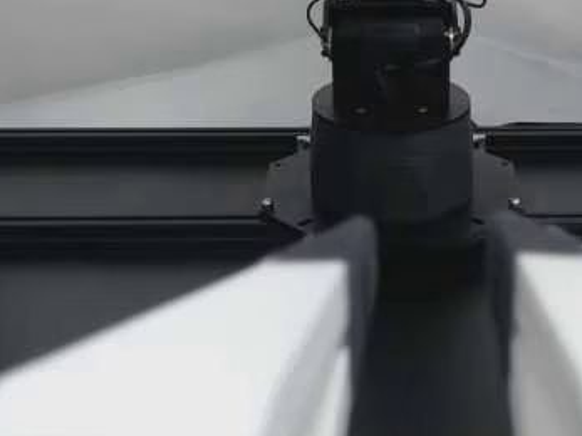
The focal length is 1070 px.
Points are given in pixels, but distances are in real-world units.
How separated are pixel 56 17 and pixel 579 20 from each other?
0.446m

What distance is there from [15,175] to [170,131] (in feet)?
0.412

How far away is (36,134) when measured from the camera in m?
0.912

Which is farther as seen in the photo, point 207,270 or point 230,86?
point 230,86

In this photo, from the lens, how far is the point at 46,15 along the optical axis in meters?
0.925

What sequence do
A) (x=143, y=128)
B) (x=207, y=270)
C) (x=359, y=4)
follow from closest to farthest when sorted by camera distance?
(x=359, y=4) < (x=207, y=270) < (x=143, y=128)

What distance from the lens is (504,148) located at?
861 mm

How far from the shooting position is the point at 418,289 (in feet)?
2.258

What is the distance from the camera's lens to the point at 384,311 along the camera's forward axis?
26.52 inches

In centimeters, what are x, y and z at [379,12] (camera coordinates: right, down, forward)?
(4.8, -11.1, 57.6)

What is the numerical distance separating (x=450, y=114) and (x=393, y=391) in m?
0.163

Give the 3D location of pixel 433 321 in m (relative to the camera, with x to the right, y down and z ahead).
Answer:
(0.088, 0.064, 0.660)

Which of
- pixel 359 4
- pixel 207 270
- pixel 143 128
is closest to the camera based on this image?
pixel 359 4

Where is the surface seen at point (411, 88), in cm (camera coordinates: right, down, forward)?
(6.7, -7.3, 59.4)

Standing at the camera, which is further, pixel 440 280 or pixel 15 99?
pixel 15 99

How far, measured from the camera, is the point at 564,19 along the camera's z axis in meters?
0.902

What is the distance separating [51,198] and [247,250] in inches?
7.10

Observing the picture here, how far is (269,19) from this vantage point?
3.076ft

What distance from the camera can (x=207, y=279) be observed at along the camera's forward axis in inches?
28.30

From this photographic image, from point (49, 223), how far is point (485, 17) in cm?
40.5

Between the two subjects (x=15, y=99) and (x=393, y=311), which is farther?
(x=15, y=99)

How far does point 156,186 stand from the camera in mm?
844

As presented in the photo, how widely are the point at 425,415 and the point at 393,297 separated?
110mm
